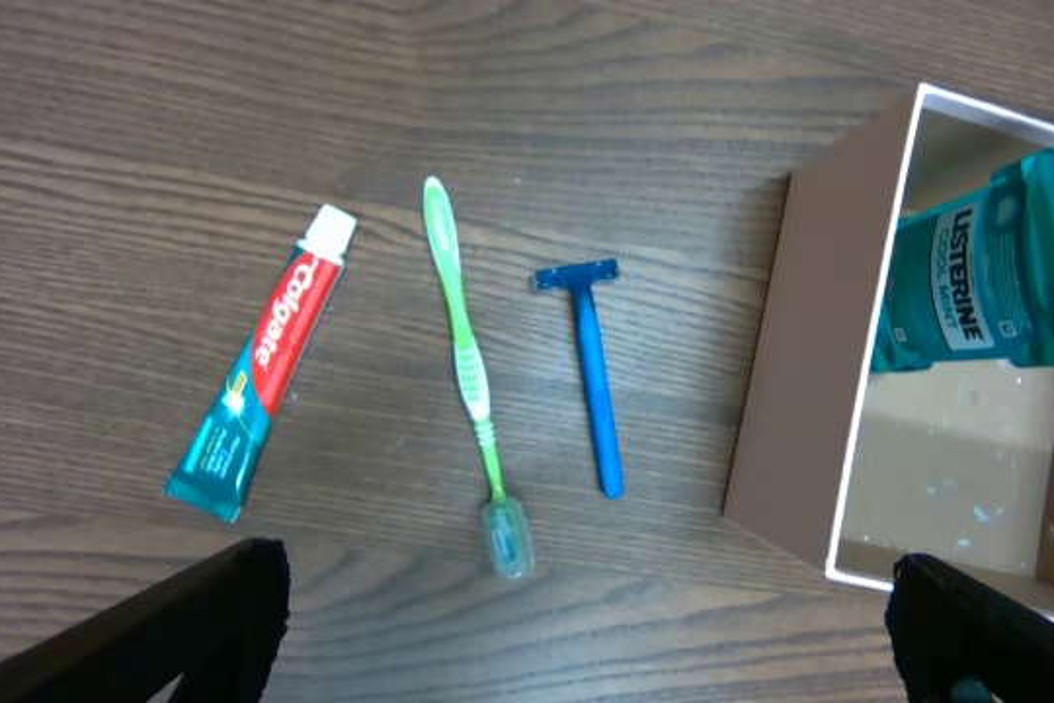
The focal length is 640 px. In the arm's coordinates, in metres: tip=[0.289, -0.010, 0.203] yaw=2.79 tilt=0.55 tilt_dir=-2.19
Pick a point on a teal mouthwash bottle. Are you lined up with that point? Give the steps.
Teal mouthwash bottle: pixel (1033, 262)
Where the gripper would land: (511, 454)
Error right in the picture ~ 0.163 m
Error up in the picture ~ 0.074 m
Picture right, in the arm's axes = (cos(yaw), sin(yaw)) = (cos(2.79), sin(2.79)) = (-0.939, 0.344)
Picture up, in the arm's axes = (-sin(yaw), cos(yaw)) = (-0.344, -0.939)
Move = error right * picture right + error up * picture up = 0.163 * (-0.939, 0.344) + 0.074 * (-0.344, -0.939) = (-0.179, -0.013) m
New position = tip + move = (0.289, -0.010) + (-0.179, -0.013) = (0.110, -0.023) m
Distance to move = sqrt((-0.179)**2 + (-0.013)**2) = 0.179 m
Lined up (within 0.02 m)? 0.179 >= 0.02, so no
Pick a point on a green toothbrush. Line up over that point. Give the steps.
Green toothbrush: pixel (502, 514)
Where the gripper would land: (511, 454)
Error right in the picture ~ -0.005 m
Error up in the picture ~ -0.025 m
Picture right, in the arm's axes = (cos(yaw), sin(yaw)) = (cos(2.79), sin(2.79)) = (-0.939, 0.344)
Picture up, in the arm's axes = (-sin(yaw), cos(yaw)) = (-0.344, -0.939)
Move = error right * picture right + error up * picture up = -0.005 * (-0.939, 0.344) + (-0.025) * (-0.344, -0.939) = (0.013, 0.022) m
New position = tip + move = (0.289, -0.010) + (0.013, 0.022) = (0.302, 0.012) m
Distance to move = sqrt(0.013**2 + 0.022**2) = 0.026 m
Lined up before moving (within 0.02 m)? 0.026 >= 0.02, so no
